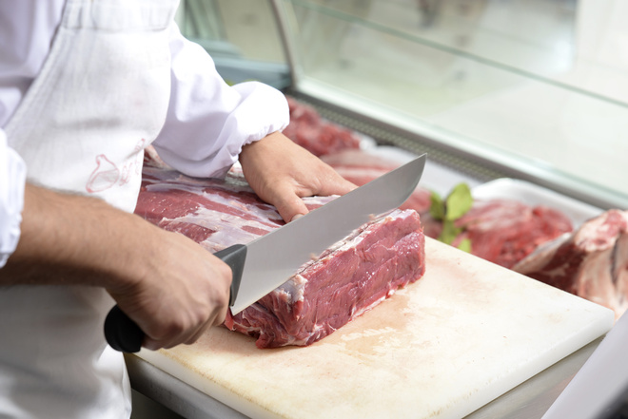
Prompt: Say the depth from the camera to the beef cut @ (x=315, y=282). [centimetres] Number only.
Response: 103.1

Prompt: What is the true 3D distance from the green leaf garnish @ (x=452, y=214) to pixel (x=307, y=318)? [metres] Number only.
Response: 0.512

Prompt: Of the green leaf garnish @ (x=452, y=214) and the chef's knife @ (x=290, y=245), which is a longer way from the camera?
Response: green leaf garnish

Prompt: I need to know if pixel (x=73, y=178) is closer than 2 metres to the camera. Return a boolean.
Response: True

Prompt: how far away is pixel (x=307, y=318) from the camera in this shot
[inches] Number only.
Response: 40.2

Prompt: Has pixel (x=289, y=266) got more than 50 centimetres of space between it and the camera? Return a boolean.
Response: True

